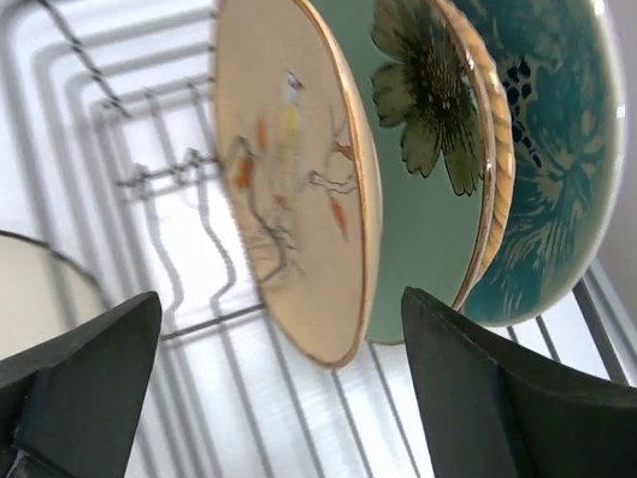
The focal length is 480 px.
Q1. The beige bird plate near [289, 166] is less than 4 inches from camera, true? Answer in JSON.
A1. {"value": false}

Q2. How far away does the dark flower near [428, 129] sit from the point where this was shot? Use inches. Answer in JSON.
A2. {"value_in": 8.4}

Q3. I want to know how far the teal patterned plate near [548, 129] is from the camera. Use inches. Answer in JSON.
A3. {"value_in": 7.8}

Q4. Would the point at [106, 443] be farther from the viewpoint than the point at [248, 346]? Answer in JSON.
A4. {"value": false}

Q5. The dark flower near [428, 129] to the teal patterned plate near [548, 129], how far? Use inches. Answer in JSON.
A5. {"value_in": 1.9}

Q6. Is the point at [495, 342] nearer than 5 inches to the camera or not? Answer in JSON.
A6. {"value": true}

